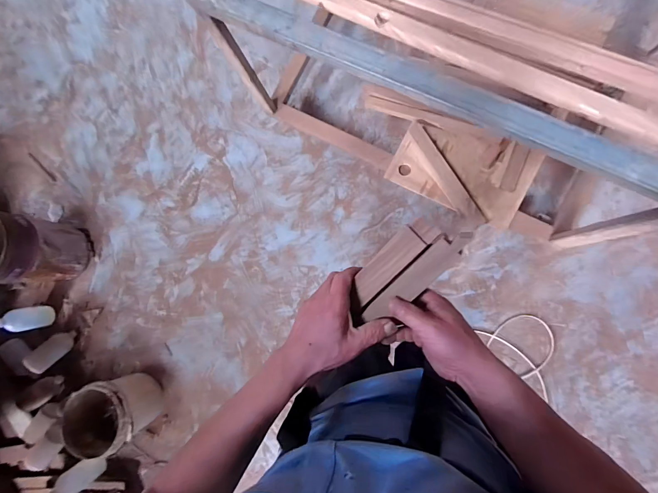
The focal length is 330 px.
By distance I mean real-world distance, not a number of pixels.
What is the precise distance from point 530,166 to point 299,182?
86.1 centimetres

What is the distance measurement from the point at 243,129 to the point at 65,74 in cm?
107.0

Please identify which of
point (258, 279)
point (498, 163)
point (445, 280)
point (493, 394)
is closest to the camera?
point (493, 394)

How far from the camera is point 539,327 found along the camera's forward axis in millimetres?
1220

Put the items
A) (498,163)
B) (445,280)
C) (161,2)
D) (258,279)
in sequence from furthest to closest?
(161,2) > (258,279) > (445,280) > (498,163)

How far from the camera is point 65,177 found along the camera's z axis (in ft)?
5.21

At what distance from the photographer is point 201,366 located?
1.39 metres

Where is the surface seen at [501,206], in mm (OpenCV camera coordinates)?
(574, -133, 1097)

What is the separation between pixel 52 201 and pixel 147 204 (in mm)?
504

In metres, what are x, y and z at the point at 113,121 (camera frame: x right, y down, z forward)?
(-1.047, -0.608, 1.606)

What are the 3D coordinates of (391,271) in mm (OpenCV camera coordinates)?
(75, 30, 399)

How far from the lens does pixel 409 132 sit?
1.15 metres

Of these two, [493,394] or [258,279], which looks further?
[258,279]

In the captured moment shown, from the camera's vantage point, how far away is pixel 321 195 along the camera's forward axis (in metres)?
1.41

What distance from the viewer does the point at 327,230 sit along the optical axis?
4.587ft

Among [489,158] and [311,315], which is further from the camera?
[489,158]

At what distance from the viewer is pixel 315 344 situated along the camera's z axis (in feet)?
1.24

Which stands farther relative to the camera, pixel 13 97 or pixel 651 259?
pixel 13 97

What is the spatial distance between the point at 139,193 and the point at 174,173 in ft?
0.60

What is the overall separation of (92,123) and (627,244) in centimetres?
236.1

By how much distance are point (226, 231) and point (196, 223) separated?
0.14m

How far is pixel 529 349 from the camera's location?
121.1cm

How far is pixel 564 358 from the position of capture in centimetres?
120.1
